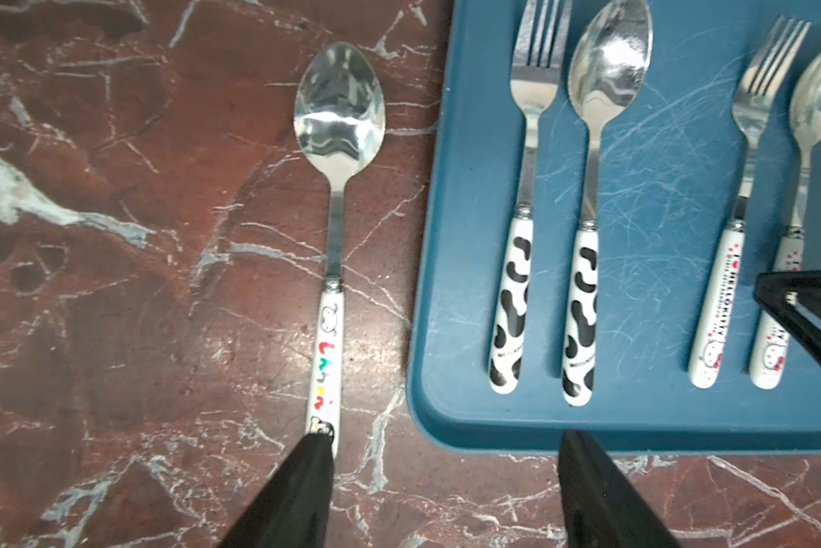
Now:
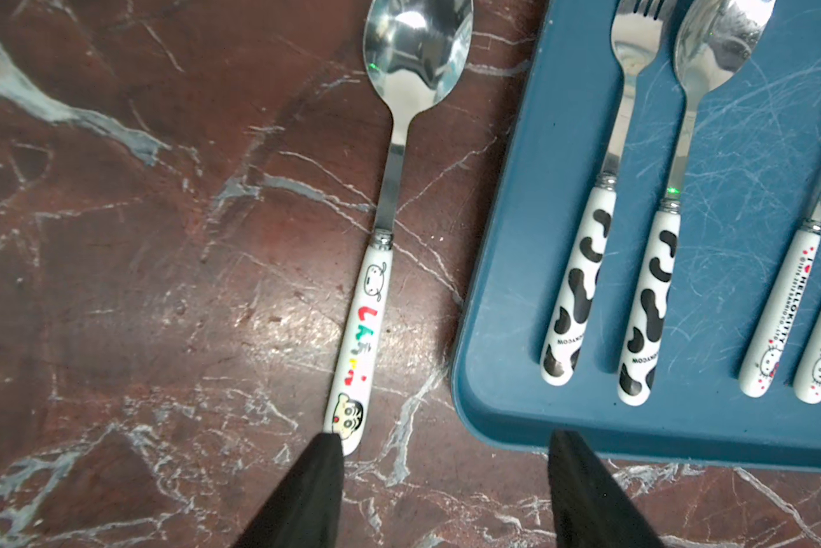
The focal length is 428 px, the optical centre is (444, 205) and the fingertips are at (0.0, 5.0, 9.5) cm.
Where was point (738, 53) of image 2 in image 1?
[629, 84]
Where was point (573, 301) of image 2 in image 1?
[506, 318]
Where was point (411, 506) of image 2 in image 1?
[393, 510]
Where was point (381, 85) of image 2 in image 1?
[316, 160]
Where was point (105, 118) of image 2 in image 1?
[103, 217]
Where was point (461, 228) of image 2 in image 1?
[403, 265]
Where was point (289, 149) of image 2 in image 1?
[248, 220]
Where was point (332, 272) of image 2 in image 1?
[297, 315]
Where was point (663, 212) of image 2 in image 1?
[581, 231]
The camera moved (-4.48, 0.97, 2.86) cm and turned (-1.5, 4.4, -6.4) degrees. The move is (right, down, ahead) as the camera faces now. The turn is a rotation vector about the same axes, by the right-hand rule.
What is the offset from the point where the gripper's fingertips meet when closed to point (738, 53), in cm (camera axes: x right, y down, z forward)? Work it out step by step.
Match in image 1: (629, 84)
Lens distortion: small
Corrected for the turn = (629, 84) rotated by (1.5, -4.4, 6.4) degrees = (605, 95)
Shift in x = 605 - 738 = -133 px
Pixels from centre = 605 - 444 = 161 px
Depth = (focal length · move right - pixels from centre · move ahead) / shift = (428 · (-4.48) - 161 · 2.86) / (-133) = (-1917.44 - 460.46) / (-133) = -2377.9 / (-133) = 17.9 cm
Right of the camera ≈ 12.3 cm
Down from the camera ≈ -6.0 cm
Offset = (right, down, depth) - fingertips = (12.3, -6.0, 17.9) - (0.0, 5.0, 9.5) = (12.3, -11.0, 8.4) cm
If I closed now, would that point be between the fingertips? no
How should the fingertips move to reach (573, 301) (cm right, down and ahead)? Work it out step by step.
Match in image 1: (506, 318)
Lens distortion: small
Corrected for the turn = (506, 318) rotated by (1.5, -4.4, 6.4) degrees = (460, 310)
Shift in x = 460 - 573 = -113 px
Pixels from centre = 460 - 444 = 16 px
Depth = (focal length · move right - pixels from centre · move ahead) / shift = (428 · (-4.48) - 16 · 2.86) / (-113) = (-1917.44 - 45.76) / (-113) = -1963.2 / (-113) = 17.4 cm
Right of the camera ≈ 5.3 cm
Down from the camera ≈ 3.7 cm
Offset = (right, down, depth) - fingertips = (5.3, 3.7, 17.4) - (0.0, 5.0, 9.5) = (5.3, -1.3, 7.9) cm
If I closed now, would that point be between the fingertips? no
